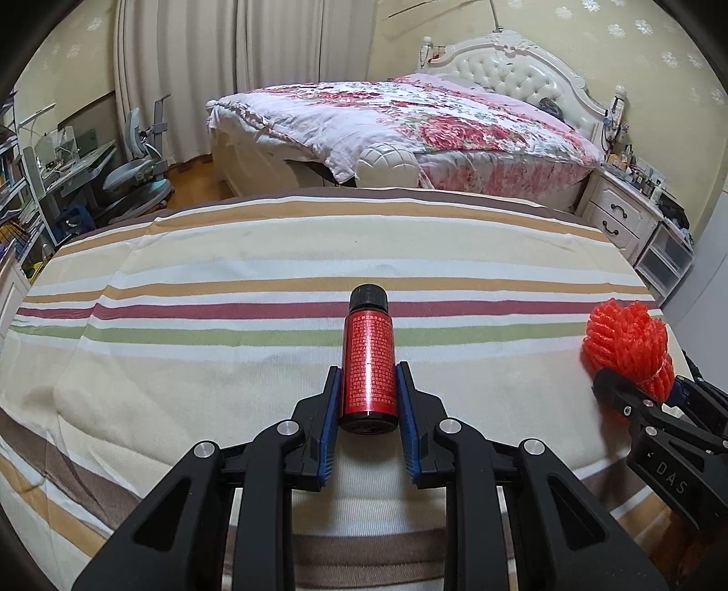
Which is further into the scene, the surface at 205,432 or the surface at 502,390?
Answer:
The surface at 502,390.
Give the 3D distance separating the surface at 502,390 and the surface at 424,502.
Answer:
7.0cm.
distance from camera to the surface at 242,238?
Answer:
20.2cm.
Of the two, the surface at 391,494 and the surface at 256,247, which is closest to the camera?
Answer:
The surface at 391,494.
Depth of the surface at 345,476 from the viewer?
Answer:
10.2cm.
Straight-line distance, the surface at 256,247 to the surface at 242,238?
Answer:
2.0cm.
Give me the depth of the surface at 424,502.
Answer:
9.5cm.
